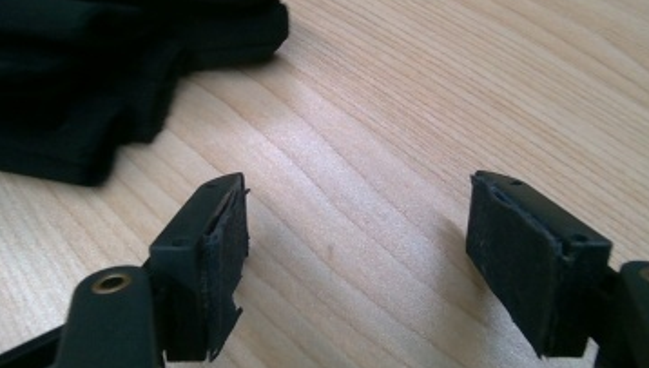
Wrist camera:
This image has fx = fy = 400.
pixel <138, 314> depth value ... 5 centimeters
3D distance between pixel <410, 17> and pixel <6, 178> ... 15 centimeters
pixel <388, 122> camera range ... 13 centimeters
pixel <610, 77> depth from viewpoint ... 14 centimeters
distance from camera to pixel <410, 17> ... 15 centimeters
